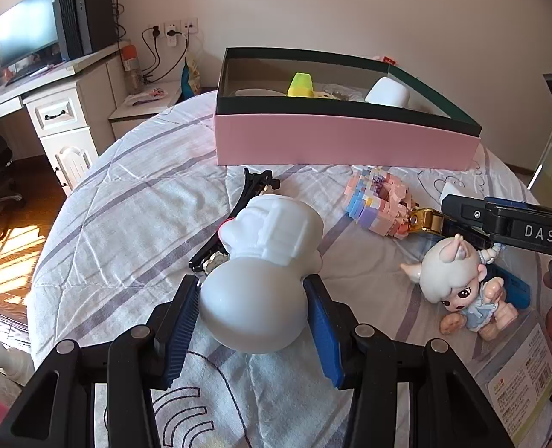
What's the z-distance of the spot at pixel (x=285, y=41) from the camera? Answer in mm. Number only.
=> 1084
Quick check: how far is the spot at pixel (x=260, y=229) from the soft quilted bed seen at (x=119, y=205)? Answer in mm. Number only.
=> 120
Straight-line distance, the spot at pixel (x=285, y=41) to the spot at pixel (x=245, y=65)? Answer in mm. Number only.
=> 1005
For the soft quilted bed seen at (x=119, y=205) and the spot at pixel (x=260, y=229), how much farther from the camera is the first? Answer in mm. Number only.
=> 55
